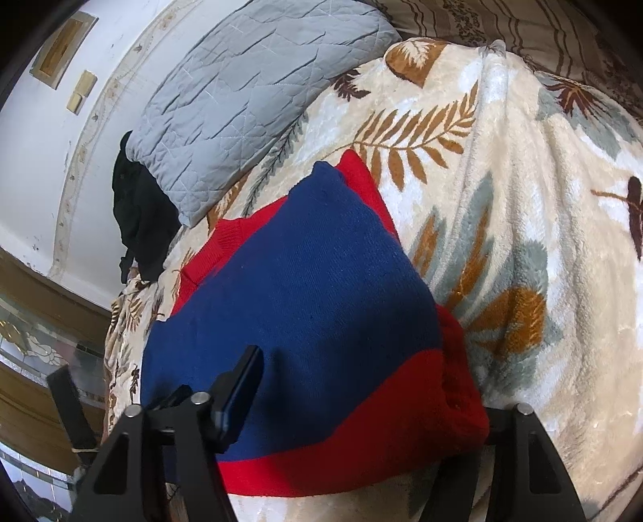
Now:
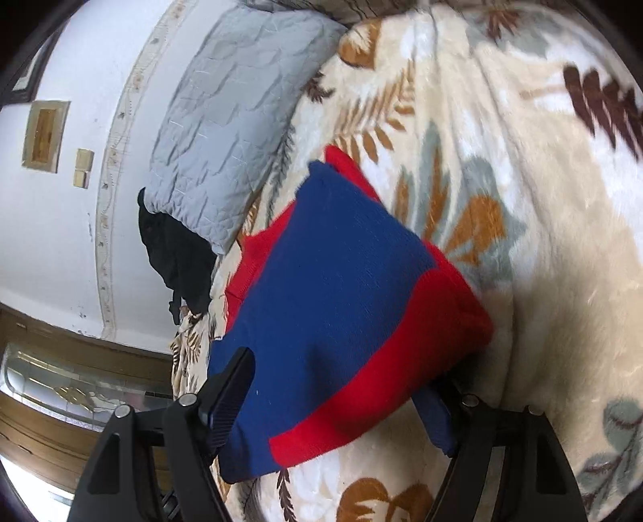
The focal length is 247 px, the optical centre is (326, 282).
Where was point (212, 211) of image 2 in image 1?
[191, 178]
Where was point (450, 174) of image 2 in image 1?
[494, 243]
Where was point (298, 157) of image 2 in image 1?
[302, 149]
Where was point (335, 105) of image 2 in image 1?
[365, 109]
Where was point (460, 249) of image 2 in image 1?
[486, 335]
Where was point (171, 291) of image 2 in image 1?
[125, 248]
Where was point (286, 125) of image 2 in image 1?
[300, 111]
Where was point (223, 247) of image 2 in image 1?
[191, 220]
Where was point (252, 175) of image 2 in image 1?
[246, 152]
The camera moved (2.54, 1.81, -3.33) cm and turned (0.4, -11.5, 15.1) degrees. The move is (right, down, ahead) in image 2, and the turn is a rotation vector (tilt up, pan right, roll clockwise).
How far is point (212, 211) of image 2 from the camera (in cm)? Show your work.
Same point in image 1: (191, 178)
Lens distortion: too large to triangulate
Estimated depth ≈ 44.4 cm
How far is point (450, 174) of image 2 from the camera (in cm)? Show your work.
Same point in image 1: (494, 243)
Lens distortion: too large to triangulate
Estimated depth ≈ 11.6 cm
